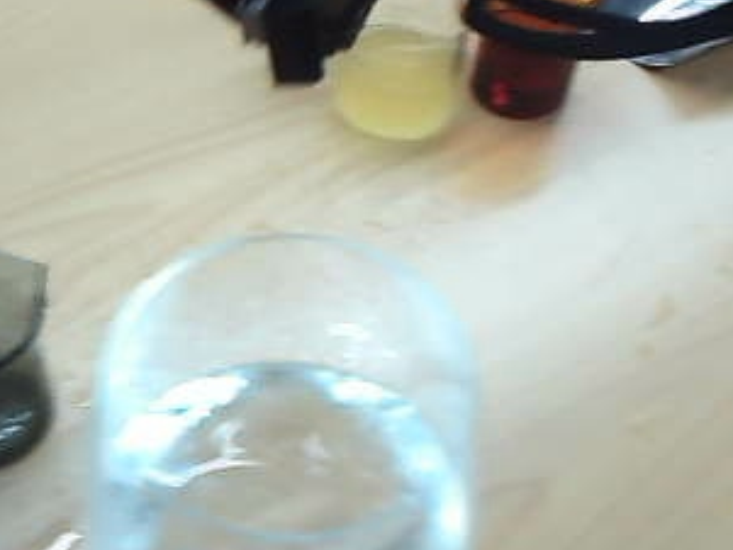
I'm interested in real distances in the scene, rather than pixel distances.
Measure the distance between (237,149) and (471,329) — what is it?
0.142 meters

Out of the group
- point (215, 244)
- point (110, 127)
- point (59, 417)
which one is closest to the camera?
point (59, 417)

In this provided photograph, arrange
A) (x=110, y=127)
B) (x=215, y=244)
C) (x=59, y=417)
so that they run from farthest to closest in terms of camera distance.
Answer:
(x=110, y=127)
(x=215, y=244)
(x=59, y=417)

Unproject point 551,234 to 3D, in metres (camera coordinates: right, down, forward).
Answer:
(0.081, -0.018, 0.489)

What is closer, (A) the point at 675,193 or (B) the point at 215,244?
(B) the point at 215,244

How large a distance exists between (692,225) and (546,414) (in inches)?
5.14

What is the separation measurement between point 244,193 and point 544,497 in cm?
18.8

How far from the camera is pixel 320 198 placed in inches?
19.38

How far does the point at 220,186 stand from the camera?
1.613 ft

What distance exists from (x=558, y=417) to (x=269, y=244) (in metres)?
0.138

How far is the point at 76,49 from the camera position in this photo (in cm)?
54.4

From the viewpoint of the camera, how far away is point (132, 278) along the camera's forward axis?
453 mm

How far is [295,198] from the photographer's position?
491 mm

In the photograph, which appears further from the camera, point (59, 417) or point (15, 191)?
point (15, 191)

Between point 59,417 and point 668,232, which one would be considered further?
point 668,232

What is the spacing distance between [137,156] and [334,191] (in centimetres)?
9.1

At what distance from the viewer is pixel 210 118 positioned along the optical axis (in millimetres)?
520

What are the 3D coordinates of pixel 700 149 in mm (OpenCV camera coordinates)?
(158, -60, 534)

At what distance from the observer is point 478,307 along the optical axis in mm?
459

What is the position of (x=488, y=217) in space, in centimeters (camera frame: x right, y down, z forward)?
(5.4, -2.5, 49.3)

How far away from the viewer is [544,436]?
0.421 m

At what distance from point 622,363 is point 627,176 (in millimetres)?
110

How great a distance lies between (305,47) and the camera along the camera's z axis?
22.5 cm
